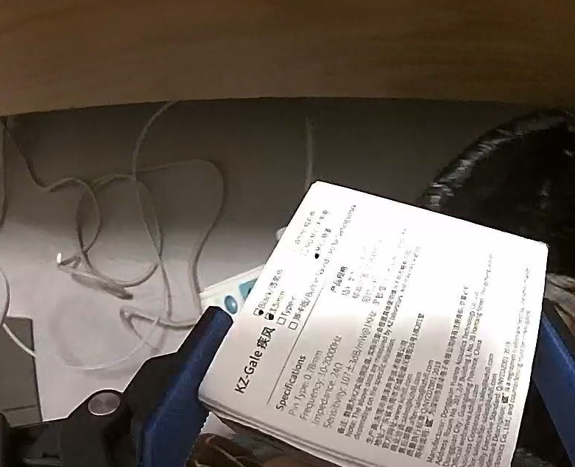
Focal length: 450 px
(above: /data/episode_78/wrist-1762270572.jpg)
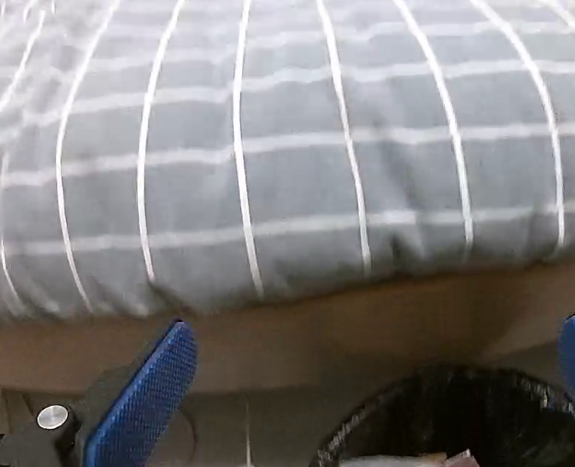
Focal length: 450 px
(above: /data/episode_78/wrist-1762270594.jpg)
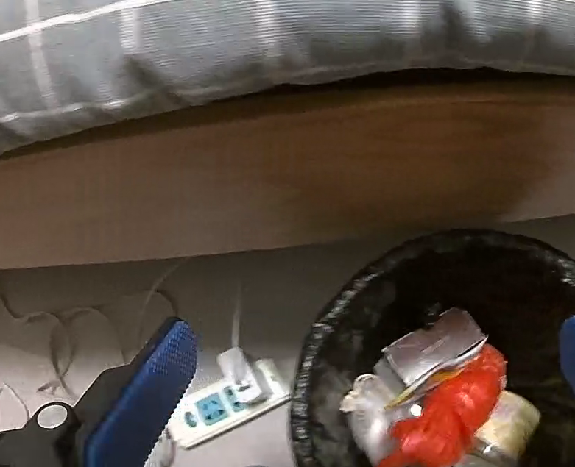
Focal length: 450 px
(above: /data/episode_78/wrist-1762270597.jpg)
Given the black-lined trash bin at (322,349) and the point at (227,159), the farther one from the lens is the black-lined trash bin at (322,349).
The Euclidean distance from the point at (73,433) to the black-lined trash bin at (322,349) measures 26.4 cm.
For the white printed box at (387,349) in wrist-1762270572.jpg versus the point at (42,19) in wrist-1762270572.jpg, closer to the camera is the white printed box at (387,349) in wrist-1762270572.jpg.
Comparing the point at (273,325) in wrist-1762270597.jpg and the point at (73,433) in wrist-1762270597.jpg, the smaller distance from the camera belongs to the point at (73,433) in wrist-1762270597.jpg.
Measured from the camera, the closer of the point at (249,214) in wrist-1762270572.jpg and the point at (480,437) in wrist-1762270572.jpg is the point at (480,437) in wrist-1762270572.jpg.
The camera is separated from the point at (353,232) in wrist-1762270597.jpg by 33.8 cm.
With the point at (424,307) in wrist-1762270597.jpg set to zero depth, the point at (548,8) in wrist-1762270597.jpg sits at -27.6 cm.
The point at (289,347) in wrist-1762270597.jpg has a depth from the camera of 56.8 cm.
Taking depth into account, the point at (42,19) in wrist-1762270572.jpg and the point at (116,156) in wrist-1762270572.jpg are 39.5 cm apart.
